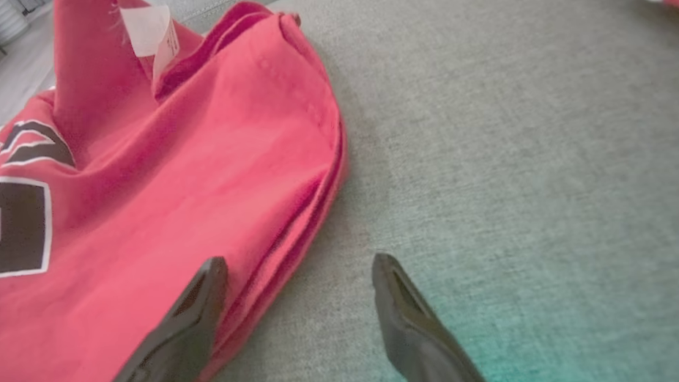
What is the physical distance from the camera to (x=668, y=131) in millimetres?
119

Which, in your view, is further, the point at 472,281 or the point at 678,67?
the point at 678,67

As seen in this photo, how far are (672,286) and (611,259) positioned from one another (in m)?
0.013

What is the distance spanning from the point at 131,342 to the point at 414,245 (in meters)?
0.093

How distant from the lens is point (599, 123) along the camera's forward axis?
12.6 cm

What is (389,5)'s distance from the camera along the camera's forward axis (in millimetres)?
218

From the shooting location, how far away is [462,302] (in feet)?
0.325

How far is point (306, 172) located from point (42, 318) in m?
0.110

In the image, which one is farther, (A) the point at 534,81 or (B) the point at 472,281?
(A) the point at 534,81

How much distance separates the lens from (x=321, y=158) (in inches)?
5.26

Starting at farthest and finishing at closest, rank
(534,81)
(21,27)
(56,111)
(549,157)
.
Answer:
(21,27), (56,111), (534,81), (549,157)

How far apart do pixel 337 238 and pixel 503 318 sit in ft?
0.172

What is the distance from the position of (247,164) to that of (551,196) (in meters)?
0.102

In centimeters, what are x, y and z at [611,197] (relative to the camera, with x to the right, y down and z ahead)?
(7.6, 0.2, 10.9)

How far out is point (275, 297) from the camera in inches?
4.22

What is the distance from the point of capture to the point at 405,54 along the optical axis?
0.178m

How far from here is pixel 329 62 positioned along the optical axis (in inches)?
7.51

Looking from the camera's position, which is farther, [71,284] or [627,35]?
[627,35]

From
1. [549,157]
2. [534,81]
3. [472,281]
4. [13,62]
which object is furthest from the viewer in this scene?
[13,62]

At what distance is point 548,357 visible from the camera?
8.8 cm

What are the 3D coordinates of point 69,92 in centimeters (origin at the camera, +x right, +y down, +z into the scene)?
(-15.0, -5.6, 19.0)

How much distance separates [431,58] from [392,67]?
1.7cm

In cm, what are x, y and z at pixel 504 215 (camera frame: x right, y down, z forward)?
(4.8, 0.8, 11.3)
